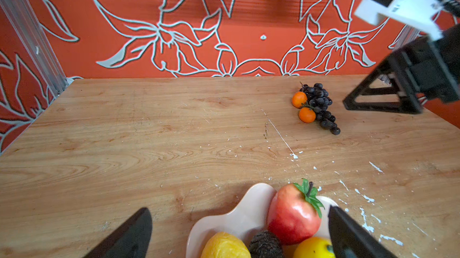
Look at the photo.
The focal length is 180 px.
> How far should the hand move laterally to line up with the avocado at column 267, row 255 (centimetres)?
Estimate: 3.3 cm right.
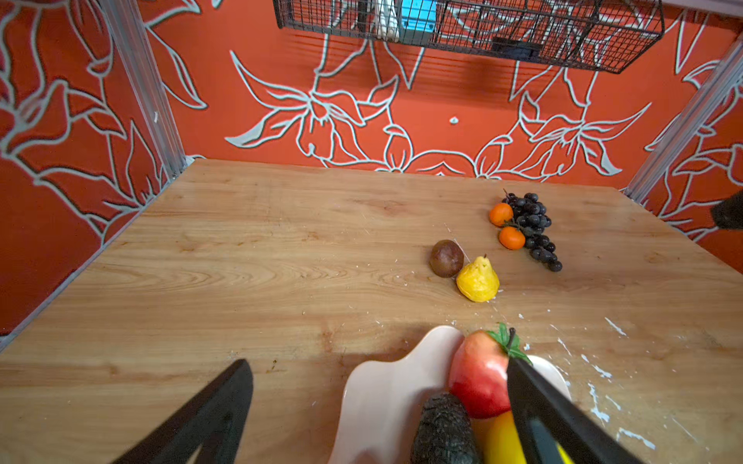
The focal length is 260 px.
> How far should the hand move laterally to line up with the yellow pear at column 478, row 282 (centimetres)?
Estimate: 14.1 cm right.
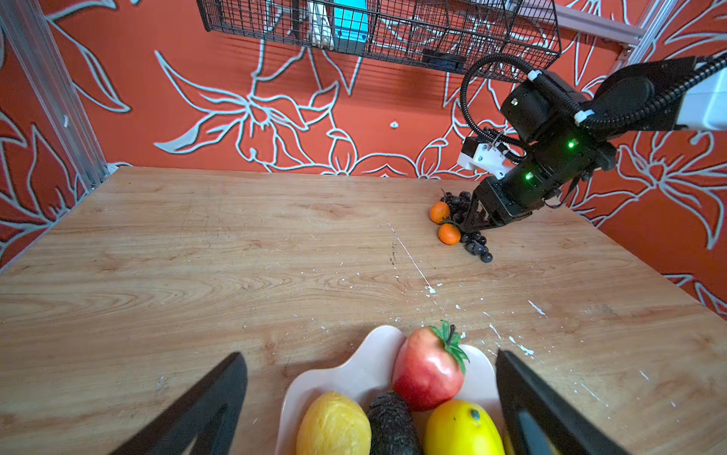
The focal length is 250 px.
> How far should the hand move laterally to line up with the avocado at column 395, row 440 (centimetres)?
Estimate: 2.1 cm right.
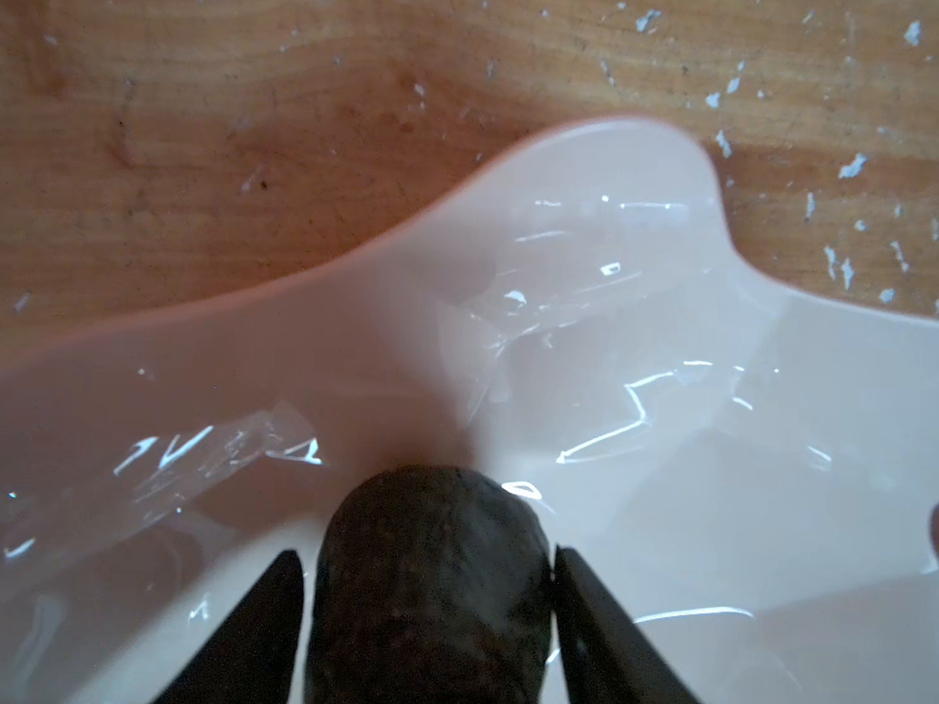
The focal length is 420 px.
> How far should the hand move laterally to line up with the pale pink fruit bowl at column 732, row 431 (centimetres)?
Estimate: 8.8 cm right.
